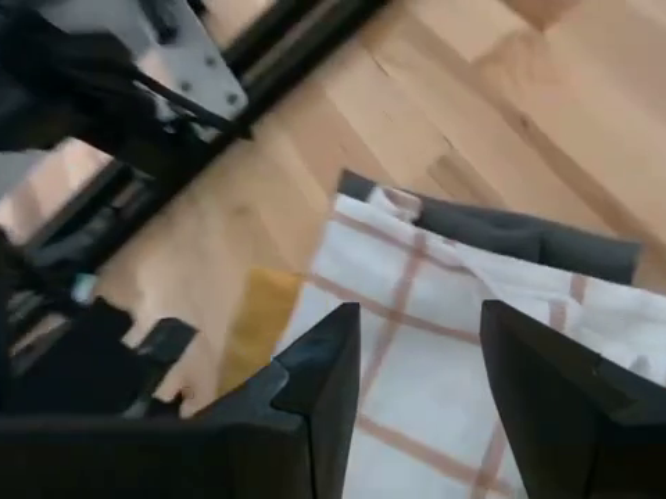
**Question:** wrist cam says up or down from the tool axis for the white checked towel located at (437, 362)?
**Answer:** down

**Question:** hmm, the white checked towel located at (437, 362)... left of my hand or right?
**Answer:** right

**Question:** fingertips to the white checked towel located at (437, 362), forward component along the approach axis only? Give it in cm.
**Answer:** 8.1 cm

